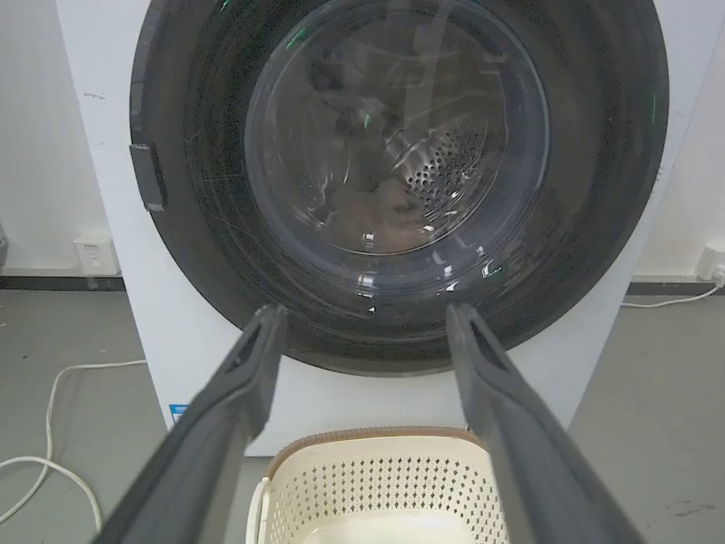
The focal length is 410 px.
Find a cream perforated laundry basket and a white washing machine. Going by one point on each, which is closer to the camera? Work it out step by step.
Cream perforated laundry basket: pixel (375, 502), depth ≈ 58.1 cm
White washing machine: pixel (378, 160), depth ≈ 45.3 cm
Depths: 45.3 < 58.1
Closer to the camera: white washing machine
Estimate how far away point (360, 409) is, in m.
0.59
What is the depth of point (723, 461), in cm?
69.4
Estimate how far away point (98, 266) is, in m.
1.06
